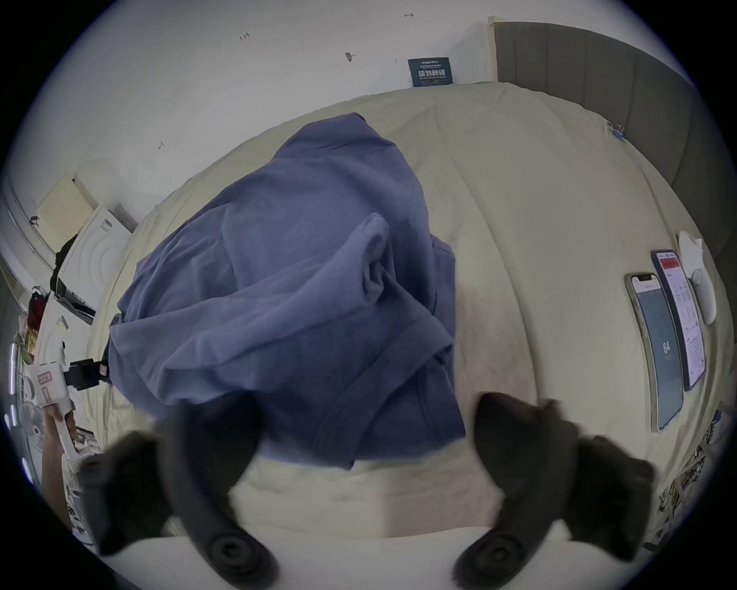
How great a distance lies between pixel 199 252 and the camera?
1.038 feet

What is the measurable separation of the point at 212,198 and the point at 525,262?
53.9 centimetres

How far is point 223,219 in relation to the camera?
321 mm

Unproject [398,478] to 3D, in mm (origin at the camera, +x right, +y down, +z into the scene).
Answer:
(17, 104, 94)

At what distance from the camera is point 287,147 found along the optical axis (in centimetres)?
26.9

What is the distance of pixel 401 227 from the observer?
21.1 cm

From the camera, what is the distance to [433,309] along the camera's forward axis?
0.16 metres

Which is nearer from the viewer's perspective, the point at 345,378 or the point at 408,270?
the point at 345,378

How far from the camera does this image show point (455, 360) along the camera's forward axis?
4.75 inches

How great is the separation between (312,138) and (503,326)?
27.8 centimetres

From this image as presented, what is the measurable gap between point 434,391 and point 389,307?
72 millimetres

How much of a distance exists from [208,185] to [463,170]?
2.036 feet

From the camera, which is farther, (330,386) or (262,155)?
(262,155)

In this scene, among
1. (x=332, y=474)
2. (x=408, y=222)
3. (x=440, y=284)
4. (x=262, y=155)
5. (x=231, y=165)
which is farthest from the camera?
(x=231, y=165)

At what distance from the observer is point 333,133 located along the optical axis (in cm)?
20.5

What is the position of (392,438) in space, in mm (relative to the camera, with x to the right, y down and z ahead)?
(17, 103, 135)

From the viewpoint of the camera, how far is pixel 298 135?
0.22 meters

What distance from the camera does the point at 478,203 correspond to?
0.17 m

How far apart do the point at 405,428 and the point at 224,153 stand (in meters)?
1.19

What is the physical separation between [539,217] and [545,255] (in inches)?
1.77

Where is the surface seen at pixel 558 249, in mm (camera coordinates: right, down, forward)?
(157, -38, 133)

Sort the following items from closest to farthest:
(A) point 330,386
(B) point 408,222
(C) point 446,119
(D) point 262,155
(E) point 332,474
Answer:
1. (E) point 332,474
2. (A) point 330,386
3. (B) point 408,222
4. (C) point 446,119
5. (D) point 262,155

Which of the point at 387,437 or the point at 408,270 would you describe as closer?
the point at 387,437
